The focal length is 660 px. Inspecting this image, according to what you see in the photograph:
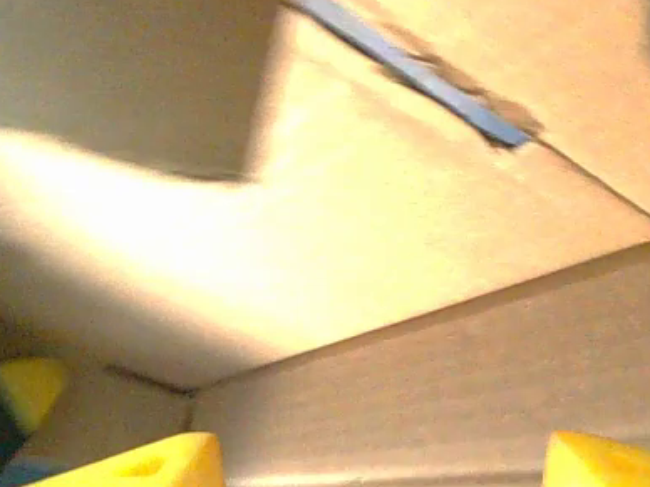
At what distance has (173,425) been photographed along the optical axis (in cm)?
37.1

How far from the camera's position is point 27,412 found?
0.298 meters

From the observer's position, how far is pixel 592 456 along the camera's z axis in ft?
0.260

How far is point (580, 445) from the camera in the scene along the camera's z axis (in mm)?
82

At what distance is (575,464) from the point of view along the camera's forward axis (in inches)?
3.10
